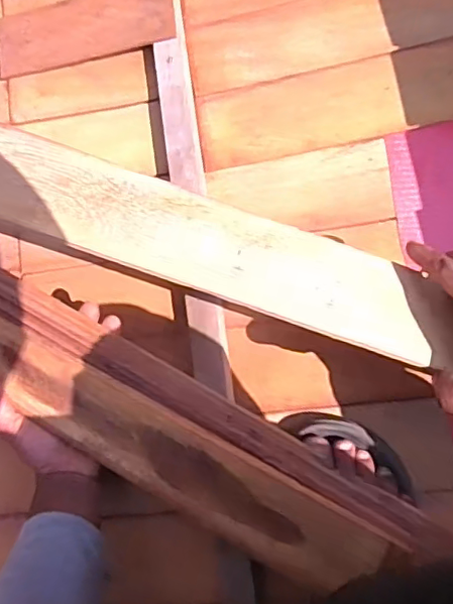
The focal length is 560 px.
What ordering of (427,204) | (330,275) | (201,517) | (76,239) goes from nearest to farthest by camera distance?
(76,239) < (330,275) < (201,517) < (427,204)

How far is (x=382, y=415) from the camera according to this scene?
1.763 ft

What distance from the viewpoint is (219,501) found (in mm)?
456

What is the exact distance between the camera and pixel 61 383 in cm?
49.2

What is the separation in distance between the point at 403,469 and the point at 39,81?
0.546 metres

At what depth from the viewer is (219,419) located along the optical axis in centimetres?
46.1

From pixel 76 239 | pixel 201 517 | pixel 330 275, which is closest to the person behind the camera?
pixel 76 239

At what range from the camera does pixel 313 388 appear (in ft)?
1.812

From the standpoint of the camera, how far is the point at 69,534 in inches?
18.10

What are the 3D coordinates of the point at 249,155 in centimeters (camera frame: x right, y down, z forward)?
(2.4, -15.1, 56.8)

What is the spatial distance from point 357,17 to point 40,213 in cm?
39.2

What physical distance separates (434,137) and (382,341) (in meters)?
0.255

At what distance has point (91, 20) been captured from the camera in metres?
0.583

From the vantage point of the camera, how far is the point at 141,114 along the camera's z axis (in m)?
0.590

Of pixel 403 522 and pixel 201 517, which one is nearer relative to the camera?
pixel 403 522

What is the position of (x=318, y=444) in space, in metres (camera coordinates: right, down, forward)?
(0.081, 0.125, 0.523)

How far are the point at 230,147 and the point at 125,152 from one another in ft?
0.374

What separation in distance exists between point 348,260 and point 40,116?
15.76 inches

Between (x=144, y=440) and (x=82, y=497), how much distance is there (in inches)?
4.23

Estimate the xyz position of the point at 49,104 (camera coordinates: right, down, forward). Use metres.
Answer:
(-0.200, -0.223, 0.611)

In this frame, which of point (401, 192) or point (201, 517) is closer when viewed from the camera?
point (201, 517)

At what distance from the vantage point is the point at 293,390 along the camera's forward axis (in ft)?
1.821
